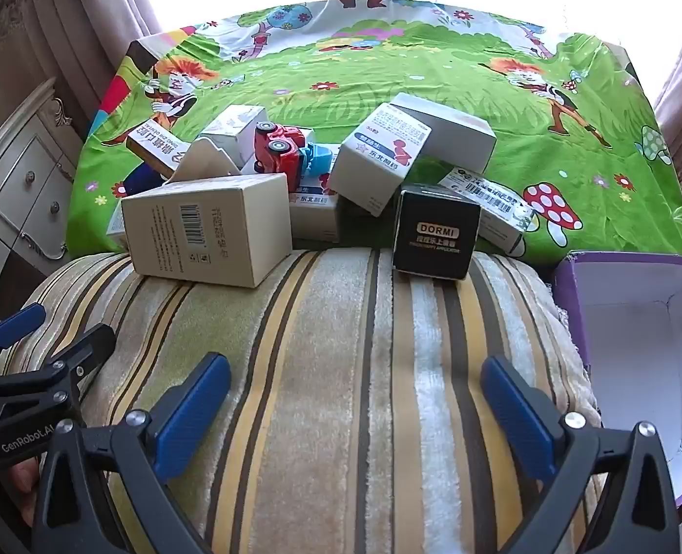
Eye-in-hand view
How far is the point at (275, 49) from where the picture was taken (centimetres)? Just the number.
46
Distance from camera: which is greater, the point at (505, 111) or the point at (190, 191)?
point at (505, 111)
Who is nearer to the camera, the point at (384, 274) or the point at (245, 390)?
point at (245, 390)
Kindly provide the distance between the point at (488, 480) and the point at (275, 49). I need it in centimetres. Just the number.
67
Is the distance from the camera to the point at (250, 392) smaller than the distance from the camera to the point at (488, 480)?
no
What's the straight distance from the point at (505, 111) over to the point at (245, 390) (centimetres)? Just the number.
39
